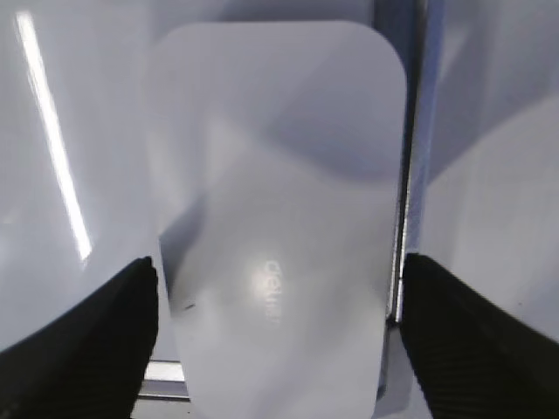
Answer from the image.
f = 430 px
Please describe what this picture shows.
The picture shows a pale grey object marked with the word "deli" lying on a light, glossy surface, with a dark gripper finger visible on either side in the lower part of the view.
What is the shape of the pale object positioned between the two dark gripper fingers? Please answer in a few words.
A rectangle with rounded corners
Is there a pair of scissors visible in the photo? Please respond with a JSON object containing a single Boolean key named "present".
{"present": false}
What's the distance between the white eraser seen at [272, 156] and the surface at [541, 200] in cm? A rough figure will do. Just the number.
10
